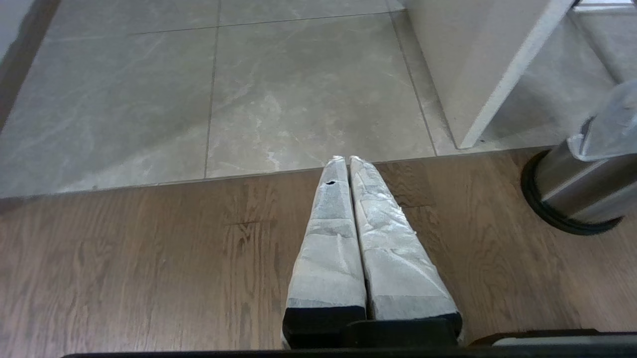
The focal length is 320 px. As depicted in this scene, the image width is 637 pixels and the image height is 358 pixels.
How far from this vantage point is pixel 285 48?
1086 millimetres

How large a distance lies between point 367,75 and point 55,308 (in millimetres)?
995

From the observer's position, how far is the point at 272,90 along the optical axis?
0.99 m

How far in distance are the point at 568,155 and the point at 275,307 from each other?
695 millimetres

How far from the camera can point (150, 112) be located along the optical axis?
956 millimetres

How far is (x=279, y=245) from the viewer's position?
752mm

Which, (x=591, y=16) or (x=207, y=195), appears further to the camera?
(x=591, y=16)

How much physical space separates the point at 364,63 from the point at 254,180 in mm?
531

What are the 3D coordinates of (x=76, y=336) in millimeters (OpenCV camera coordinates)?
(-501, 316, 662)

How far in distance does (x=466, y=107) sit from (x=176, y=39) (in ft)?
3.20

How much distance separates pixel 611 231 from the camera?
2.467 feet

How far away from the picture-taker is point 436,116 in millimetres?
926

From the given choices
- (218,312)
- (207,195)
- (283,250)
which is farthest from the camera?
(207,195)

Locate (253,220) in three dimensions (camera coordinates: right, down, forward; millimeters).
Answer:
(-159, 89, 783)

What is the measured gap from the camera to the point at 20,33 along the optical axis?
1.05 m

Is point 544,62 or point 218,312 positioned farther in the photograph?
point 544,62

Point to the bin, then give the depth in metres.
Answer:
[572,194], 0.684 metres

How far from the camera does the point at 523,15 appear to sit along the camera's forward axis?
0.55 m
